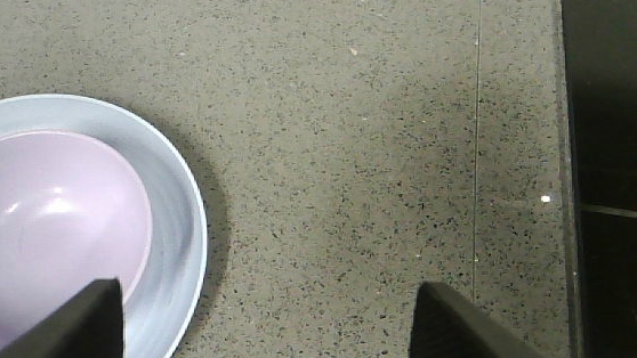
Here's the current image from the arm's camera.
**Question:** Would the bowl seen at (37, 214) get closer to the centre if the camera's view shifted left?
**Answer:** yes

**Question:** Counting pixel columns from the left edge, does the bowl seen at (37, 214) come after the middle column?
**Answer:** no

